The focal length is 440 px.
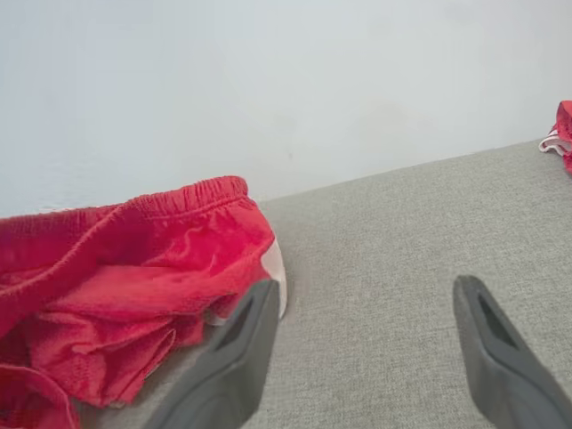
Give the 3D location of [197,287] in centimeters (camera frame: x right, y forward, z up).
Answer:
(-4.4, 23.6, -3.8)

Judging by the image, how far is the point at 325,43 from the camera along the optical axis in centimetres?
55.6

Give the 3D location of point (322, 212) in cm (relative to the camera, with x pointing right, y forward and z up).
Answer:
(3.1, 37.3, 0.2)

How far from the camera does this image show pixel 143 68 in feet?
1.99

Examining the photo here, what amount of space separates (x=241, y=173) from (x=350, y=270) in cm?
39.0

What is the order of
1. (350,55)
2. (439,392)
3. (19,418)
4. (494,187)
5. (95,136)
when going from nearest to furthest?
(439,392), (19,418), (494,187), (350,55), (95,136)

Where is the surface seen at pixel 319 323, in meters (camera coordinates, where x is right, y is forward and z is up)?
(0.018, 0.236, -0.059)

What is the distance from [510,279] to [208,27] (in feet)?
1.58

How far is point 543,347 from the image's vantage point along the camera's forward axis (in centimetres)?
17.1

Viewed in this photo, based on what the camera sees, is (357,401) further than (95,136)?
No

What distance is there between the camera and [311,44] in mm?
560

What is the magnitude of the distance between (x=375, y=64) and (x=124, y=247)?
40.9 centimetres

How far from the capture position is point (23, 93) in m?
0.65

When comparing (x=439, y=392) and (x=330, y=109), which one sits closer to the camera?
(x=439, y=392)

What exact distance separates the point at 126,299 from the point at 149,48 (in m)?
0.44

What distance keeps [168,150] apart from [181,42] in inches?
5.38

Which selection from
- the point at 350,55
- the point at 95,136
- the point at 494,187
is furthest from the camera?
the point at 95,136

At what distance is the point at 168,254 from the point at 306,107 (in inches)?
14.83

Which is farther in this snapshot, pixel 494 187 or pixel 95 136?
pixel 95 136

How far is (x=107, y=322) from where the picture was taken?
23.4 centimetres

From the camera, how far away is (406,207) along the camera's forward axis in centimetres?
33.1

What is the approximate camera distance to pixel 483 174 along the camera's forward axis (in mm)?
350

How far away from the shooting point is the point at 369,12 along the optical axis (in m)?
0.53
